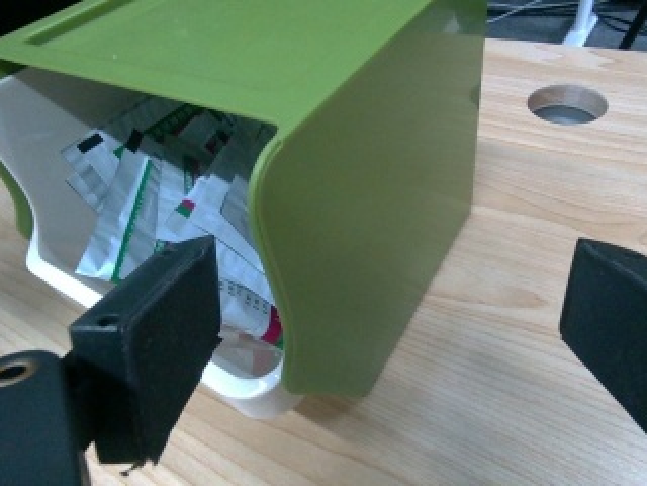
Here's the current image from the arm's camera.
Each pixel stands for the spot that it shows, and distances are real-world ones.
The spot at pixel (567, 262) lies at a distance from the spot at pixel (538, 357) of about 2in.
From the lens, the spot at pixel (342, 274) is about 5in away.
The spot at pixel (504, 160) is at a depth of 10in.
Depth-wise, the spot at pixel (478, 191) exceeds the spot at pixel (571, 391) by 3in.
